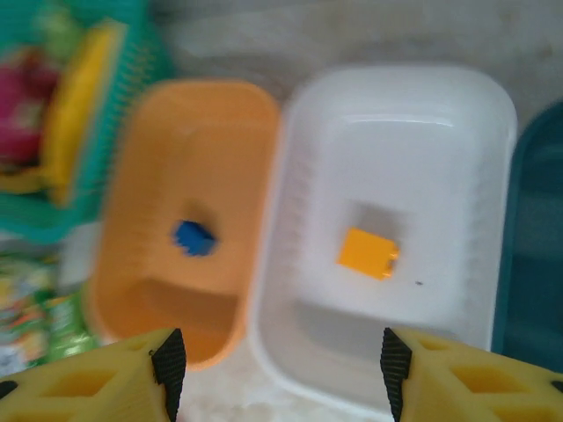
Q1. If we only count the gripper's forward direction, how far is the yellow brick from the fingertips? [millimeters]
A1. 162

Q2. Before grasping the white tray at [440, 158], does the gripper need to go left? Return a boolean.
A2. False

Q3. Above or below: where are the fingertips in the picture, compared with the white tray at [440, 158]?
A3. Below

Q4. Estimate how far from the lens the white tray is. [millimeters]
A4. 293

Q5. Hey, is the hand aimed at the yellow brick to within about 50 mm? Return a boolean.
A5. False

